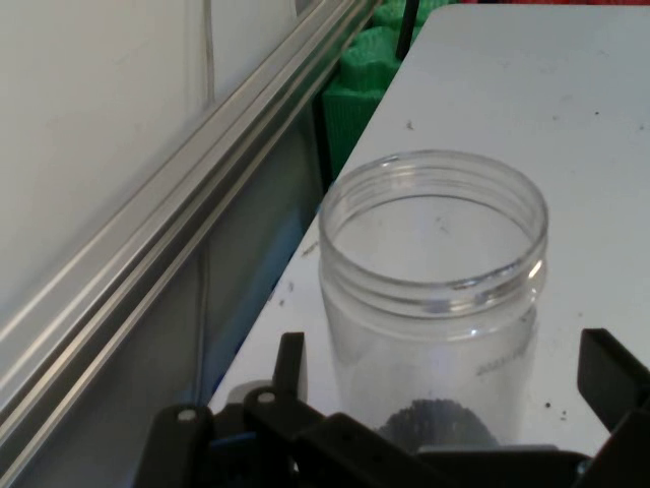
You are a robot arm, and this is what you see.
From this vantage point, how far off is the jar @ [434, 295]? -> 14.8 centimetres
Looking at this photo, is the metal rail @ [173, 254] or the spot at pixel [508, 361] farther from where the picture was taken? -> The metal rail @ [173, 254]
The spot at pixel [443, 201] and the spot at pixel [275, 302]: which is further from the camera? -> The spot at pixel [275, 302]
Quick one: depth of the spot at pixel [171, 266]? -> 50.7 centimetres
